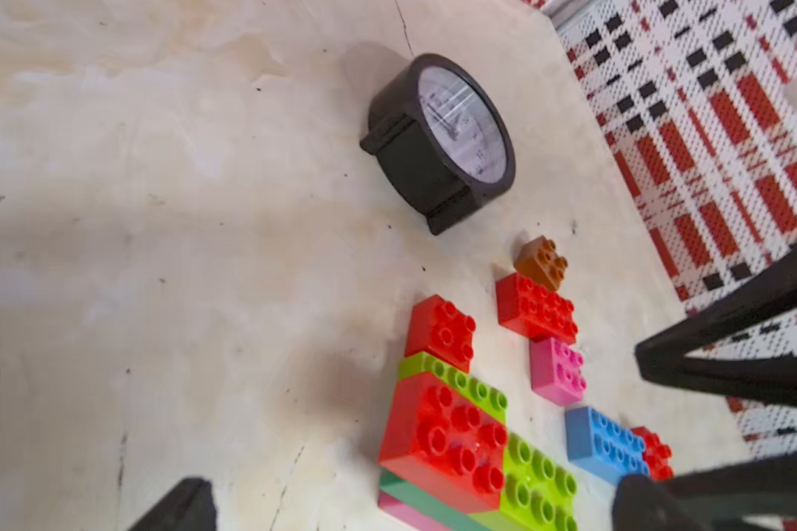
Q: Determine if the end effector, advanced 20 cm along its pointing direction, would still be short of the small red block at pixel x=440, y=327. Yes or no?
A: No
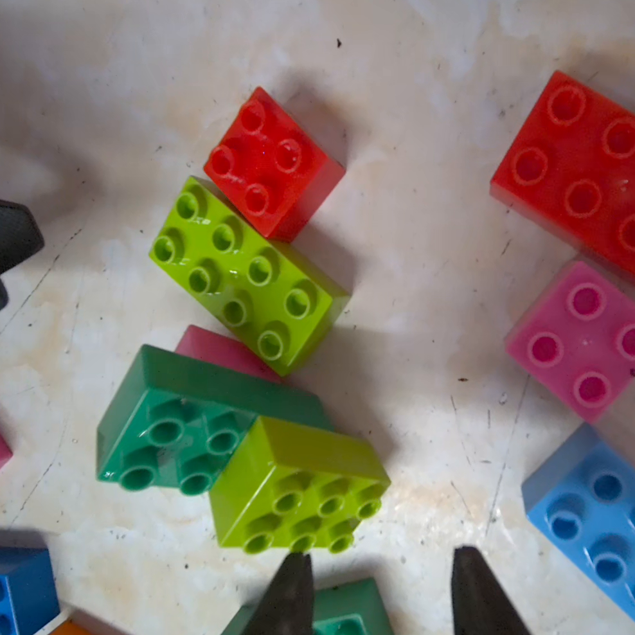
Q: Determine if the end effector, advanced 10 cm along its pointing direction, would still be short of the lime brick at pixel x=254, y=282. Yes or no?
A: No
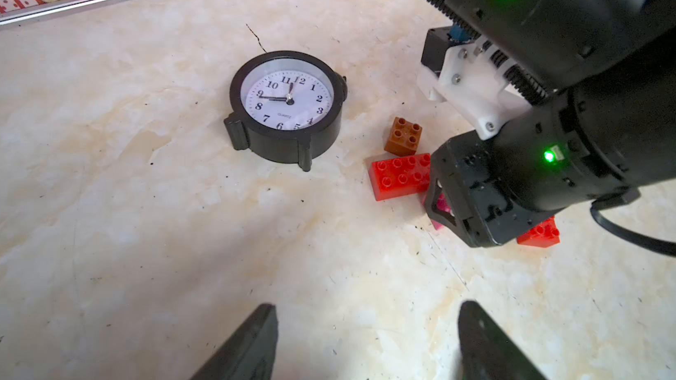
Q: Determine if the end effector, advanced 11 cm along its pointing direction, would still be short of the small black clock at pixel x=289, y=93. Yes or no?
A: Yes
